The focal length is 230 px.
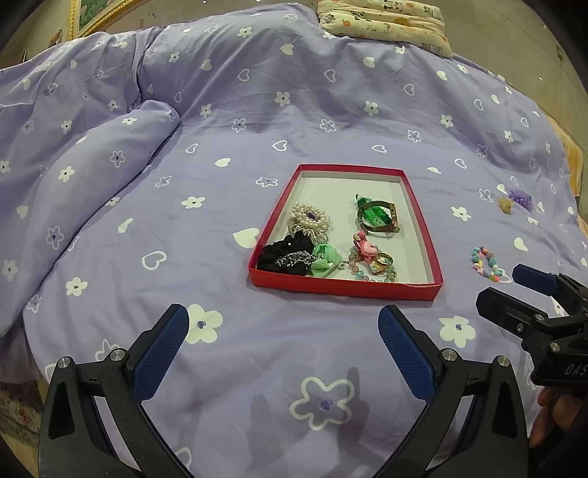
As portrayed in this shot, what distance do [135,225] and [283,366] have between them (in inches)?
13.68

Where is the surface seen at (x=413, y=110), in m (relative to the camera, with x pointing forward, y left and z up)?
(0.489, -0.370, 0.374)

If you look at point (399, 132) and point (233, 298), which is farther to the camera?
point (399, 132)

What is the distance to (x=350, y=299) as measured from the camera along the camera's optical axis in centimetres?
22.5

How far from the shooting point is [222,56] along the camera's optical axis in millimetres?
471

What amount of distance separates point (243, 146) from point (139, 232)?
0.331m

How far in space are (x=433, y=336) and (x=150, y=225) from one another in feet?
1.369

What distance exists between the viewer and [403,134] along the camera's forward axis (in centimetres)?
50.3

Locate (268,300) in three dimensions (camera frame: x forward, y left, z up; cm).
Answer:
(23.4, 1.6, -6.1)

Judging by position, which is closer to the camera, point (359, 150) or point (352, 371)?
point (352, 371)

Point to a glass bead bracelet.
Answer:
(359, 274)

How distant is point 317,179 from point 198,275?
295 mm

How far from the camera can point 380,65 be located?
0.454 metres

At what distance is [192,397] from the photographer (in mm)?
143

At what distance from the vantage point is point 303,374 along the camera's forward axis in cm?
13.4

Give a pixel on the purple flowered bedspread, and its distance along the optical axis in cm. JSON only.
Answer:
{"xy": [220, 110], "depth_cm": 56.0}

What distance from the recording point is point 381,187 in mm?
395

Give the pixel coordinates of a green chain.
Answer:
(376, 217)

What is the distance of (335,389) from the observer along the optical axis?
0.124 m

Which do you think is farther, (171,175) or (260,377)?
(171,175)
